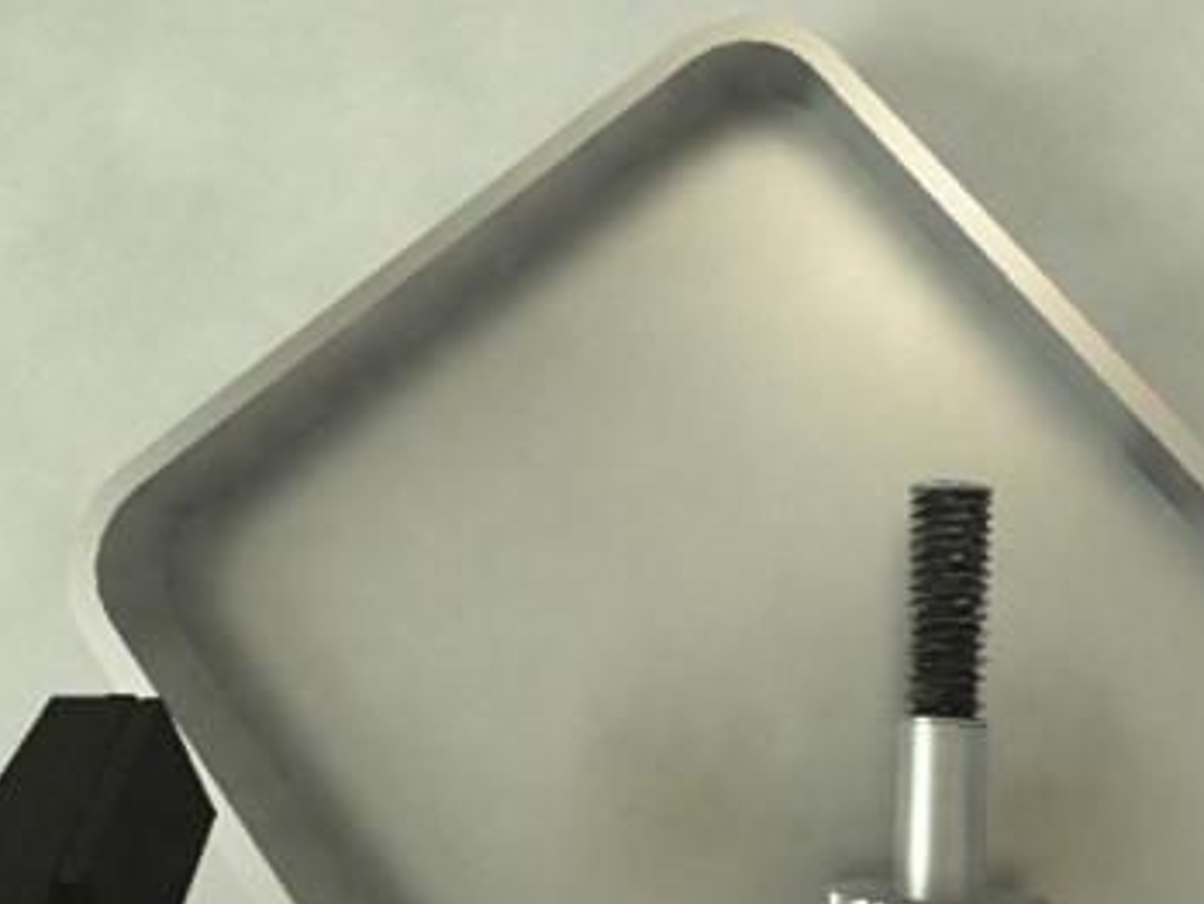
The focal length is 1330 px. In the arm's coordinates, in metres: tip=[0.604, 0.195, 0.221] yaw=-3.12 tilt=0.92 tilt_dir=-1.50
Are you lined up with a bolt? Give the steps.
Bolt: at (943, 802)
Going straight down, the gripper lands at: (839, 712)
Error right in the image: about 0.018 m
Error up in the image: about -0.014 m
Image right, in the arm's axes = (cos(yaw), sin(yaw)) = (cos(-3.12), sin(-3.12)) = (-1.000, -0.022)
Image up, in the arm's axes = (-sin(yaw), cos(yaw)) = (0.022, -1.000)
Move = error right * image right + error up * image up = 0.018 * (-1.000, -0.022) + (-0.014) * (0.022, -1.000) = (-0.018, 0.014) m
Target = tip + move = (0.604, 0.195) + (-0.018, 0.014) = (0.586, 0.209) m
Distance to move = sqrt((-0.018)^2 + 0.014^2) = 0.023 m
Lined up (within 0.02 m)? 0.023 >= 0.02, so no
